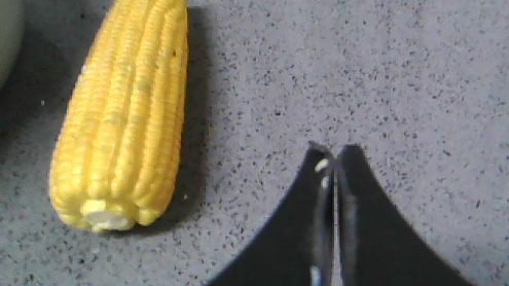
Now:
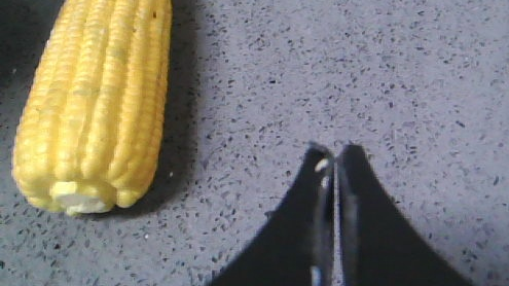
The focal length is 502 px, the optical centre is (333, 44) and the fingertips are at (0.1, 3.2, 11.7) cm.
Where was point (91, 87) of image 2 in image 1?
[120, 117]
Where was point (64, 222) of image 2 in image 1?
[88, 239]
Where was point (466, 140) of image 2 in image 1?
[451, 167]
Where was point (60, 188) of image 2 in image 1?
[90, 206]
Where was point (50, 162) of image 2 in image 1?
[84, 182]
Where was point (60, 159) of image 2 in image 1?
[92, 180]
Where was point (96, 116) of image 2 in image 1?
[124, 142]
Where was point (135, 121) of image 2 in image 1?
[157, 147]
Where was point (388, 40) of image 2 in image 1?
[382, 77]
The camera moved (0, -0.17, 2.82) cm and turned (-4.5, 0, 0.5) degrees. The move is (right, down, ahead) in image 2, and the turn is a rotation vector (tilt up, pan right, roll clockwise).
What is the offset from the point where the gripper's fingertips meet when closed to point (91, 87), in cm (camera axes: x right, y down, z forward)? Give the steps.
Same point in image 1: (120, 117)
Lens distortion: small
Without the rotation = (120, 117) rotated by (4.5, 0, -0.5) degrees = (122, 79)
Disparity in x = 122 - 91 = 31 px
Pixels from centre = 122 - 333 = -211 px
Depth = (focal length * move right - pixels from centre * move ahead) / disparity = (502 * 0 - (-211) * 2.82) / 31 = (0 - (-595.02)) / 31 = 595.02 / 31 = 19.2 cm
Right of the camera = (x - centre x) * depth / focal length = (91 - 333) * 19.2 / 502 = -9.3 cm
Down from the camera = (y - centre y) * depth / focal length = (87 - 44) * 19.2 / 502 = 1.6 cm
Offset = (right, down, depth) - fingertips = (-9.3, 1.6, 19.2) - (0.1, 3.2, 11.7) = (-9.4, -1.6, 7.5) cm
If I closed now, would that point be between the fingertips? no
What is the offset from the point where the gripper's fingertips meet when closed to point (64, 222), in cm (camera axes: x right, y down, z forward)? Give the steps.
Same point in image 1: (88, 239)
Lens distortion: small
Without the rotation = (88, 239) rotated by (4.5, 0, -0.5) degrees = (96, 197)
Disparity in x = 96 - 64 = 32 px
Pixels from centre = 96 - 333 = -237 px
Depth = (focal length * move right - pixels from centre * move ahead) / disparity = (502 * 0 - (-237) * 2.82) / 32 = (0 - (-668.34)) / 32 = 668.34 / 32 = 20.9 cm
Right of the camera = (x - centre x) * depth / focal length = (64 - 333) * 20.9 / 502 = -11.2 cm
Down from the camera = (y - centre y) * depth / focal length = (222 - 44) * 20.9 / 502 = 7.4 cm
Offset = (right, down, depth) - fingertips = (-11.2, 7.4, 20.9) - (0.1, 3.2, 11.7) = (-11.3, 4.2, 9.2) cm
If I closed now, would that point be between the fingertips? no
